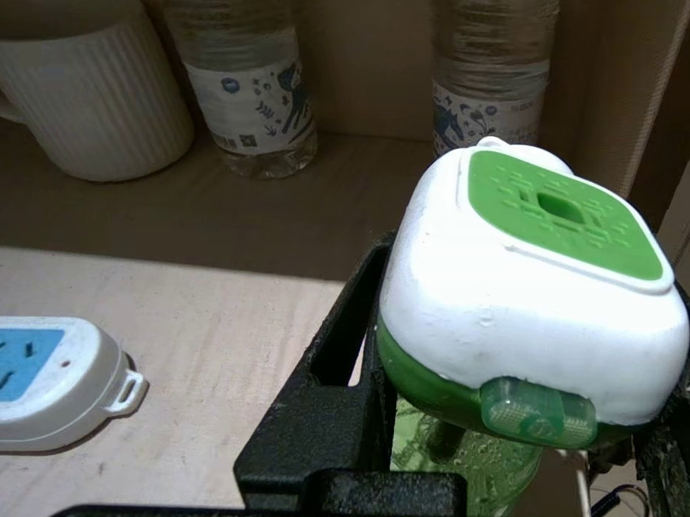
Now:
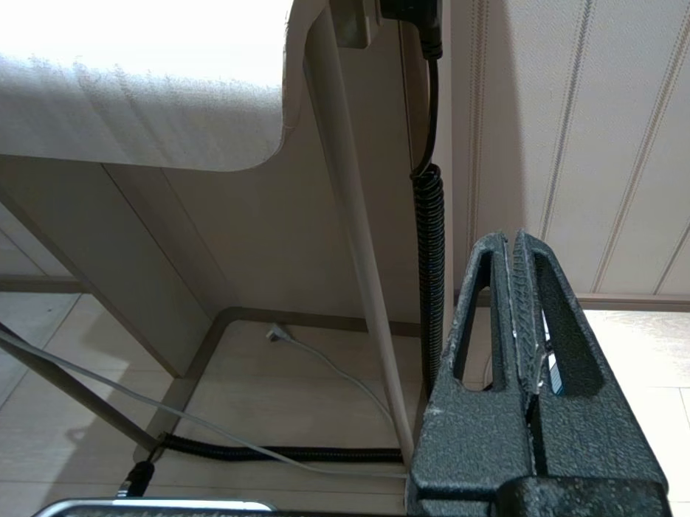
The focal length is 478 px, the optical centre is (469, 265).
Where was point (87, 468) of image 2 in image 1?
out of view
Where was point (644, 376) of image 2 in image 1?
out of view
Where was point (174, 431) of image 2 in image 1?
out of view
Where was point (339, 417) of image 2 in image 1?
out of view
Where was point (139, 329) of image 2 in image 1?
out of view
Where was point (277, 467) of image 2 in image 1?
out of view
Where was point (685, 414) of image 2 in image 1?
out of view
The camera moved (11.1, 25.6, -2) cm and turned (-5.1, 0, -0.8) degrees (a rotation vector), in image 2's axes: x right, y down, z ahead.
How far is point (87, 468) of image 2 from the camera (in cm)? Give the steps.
Same point in image 1: out of view, so can't triangulate
Depth by eye ≈ 75.3 cm
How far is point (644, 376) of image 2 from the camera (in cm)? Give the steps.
Same point in image 1: out of view, so can't triangulate
Depth by eye ≈ 86.7 cm
